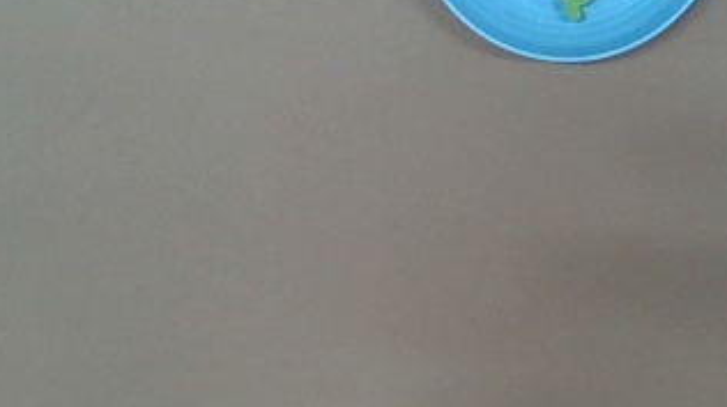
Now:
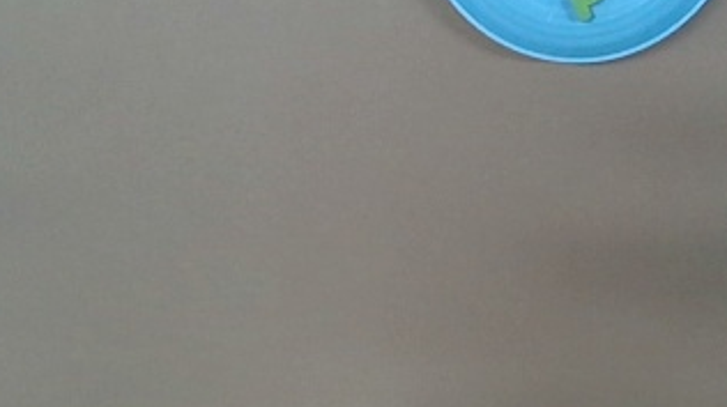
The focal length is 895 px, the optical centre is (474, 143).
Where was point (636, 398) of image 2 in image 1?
[630, 395]
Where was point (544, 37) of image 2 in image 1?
[536, 38]
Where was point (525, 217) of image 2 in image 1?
[519, 215]
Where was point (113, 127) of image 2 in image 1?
[115, 128]
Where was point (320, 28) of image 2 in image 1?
[318, 30]
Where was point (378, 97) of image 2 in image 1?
[374, 98]
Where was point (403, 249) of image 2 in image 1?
[400, 247]
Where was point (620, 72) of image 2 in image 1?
[611, 72]
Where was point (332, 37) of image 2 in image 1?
[329, 39]
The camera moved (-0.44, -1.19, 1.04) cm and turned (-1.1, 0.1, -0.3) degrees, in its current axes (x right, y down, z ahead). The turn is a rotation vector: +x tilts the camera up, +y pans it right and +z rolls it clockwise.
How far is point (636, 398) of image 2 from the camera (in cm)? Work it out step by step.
In image 1: (630, 395)
Lens distortion: small
Without the rotation = (630, 395) rotated by (1.1, -0.1, 0.3) degrees = (626, 377)
Shift in y = 377 - 398 = -21 px
Pixels from centre = 377 - 143 = 234 px
Depth = (focal length × move down - pixels from centre × move ahead) / shift = (895 × (-1.19) - 234 × 1.04) / (-21) = (-1065.05 - 243.36) / (-21) = -1308.41 / (-21) = 62.3 cm
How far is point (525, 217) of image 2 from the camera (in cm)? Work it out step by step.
In image 1: (519, 215)
Lens distortion: small
Without the rotation = (519, 215) rotated by (1.1, -0.1, 0.3) degrees = (517, 198)
Shift in y = 198 - 217 = -19 px
Pixels from centre = 198 - 143 = 55 px
Depth = (focal length × move down - pixels from centre × move ahead) / shift = (895 × (-1.19) - 55 × 1.04) / (-19) = (-1065.05 - 57.2) / (-19) = -1122.25 / (-19) = 59.1 cm
